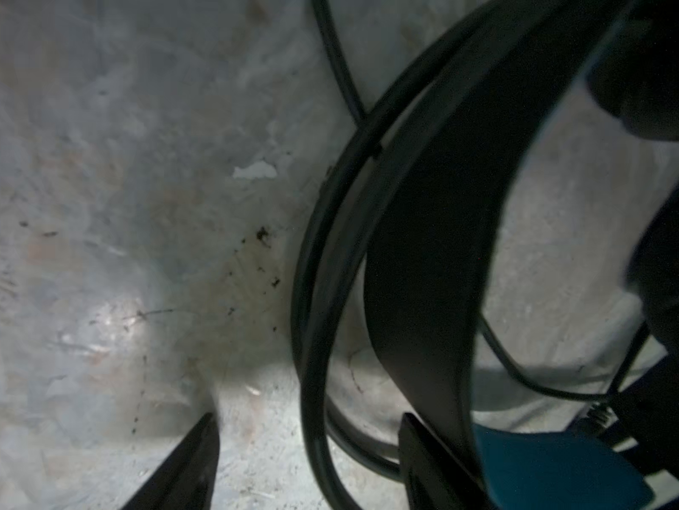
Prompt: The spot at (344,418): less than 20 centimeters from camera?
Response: yes

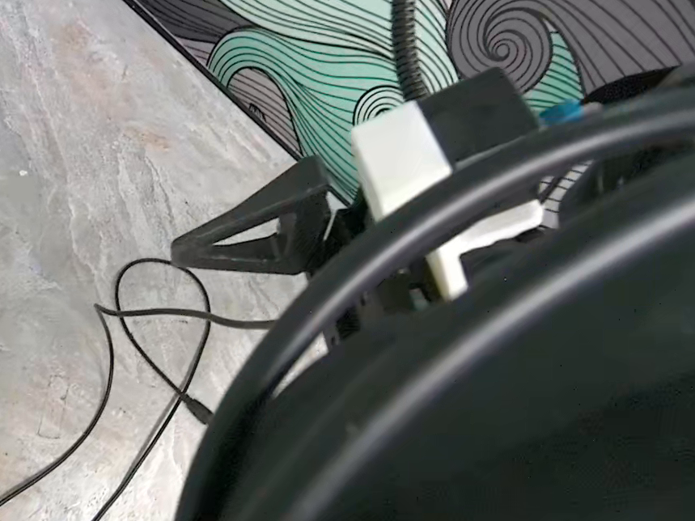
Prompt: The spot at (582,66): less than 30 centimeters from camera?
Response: no

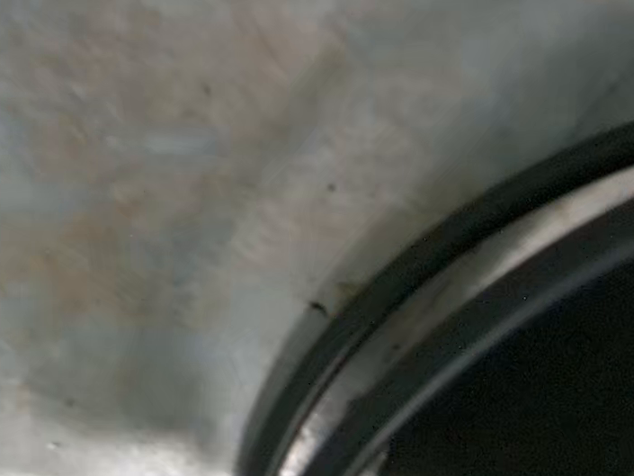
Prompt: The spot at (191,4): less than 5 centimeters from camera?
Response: no

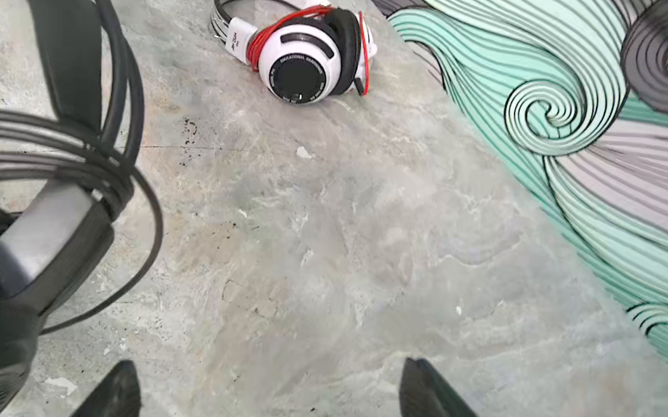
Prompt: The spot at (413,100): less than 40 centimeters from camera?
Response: no

